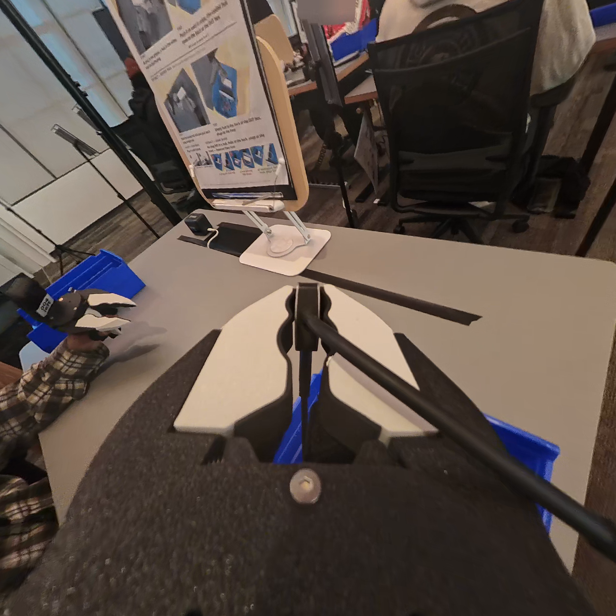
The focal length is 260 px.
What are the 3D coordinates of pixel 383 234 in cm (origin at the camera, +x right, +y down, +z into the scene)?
(17.1, -16.5, 58.1)

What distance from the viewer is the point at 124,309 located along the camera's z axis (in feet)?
2.463

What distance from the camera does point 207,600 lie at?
3.7cm

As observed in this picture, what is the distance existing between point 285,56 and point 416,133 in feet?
4.524

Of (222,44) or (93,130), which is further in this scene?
(93,130)

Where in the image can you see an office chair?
(466, 116)

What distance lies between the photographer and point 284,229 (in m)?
0.725

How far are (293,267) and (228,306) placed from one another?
0.176m

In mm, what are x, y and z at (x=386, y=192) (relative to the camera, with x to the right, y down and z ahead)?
(614, -904, 2031)

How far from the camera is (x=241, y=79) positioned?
0.375 meters

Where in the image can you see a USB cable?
(212, 236)

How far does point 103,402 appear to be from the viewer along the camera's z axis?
53.8 centimetres

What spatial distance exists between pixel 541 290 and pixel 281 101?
0.468 m

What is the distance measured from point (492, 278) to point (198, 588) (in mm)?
506

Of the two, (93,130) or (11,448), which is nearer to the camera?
(11,448)

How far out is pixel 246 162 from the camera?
46.9 centimetres

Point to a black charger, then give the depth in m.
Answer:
(196, 223), 0.855 m

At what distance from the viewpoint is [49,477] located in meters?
0.461

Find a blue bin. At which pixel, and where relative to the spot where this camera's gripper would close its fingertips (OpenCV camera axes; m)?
(520, 446), offset (0.180, 0.127, 0.076)

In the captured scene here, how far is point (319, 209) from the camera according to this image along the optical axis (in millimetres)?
2253

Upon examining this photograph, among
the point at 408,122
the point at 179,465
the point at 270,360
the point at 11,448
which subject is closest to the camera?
the point at 179,465

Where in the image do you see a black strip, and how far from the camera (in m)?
(400,303), 0.451 m
